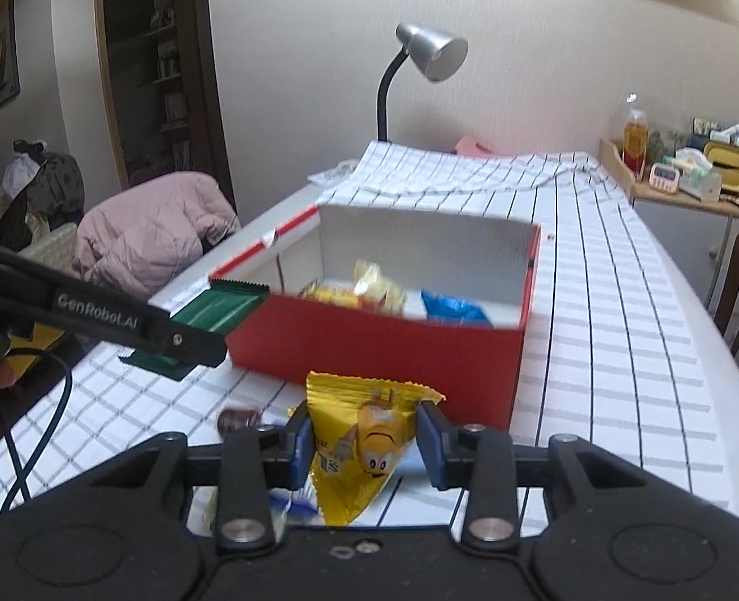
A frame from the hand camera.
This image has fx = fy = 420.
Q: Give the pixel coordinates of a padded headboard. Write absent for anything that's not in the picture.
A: absent
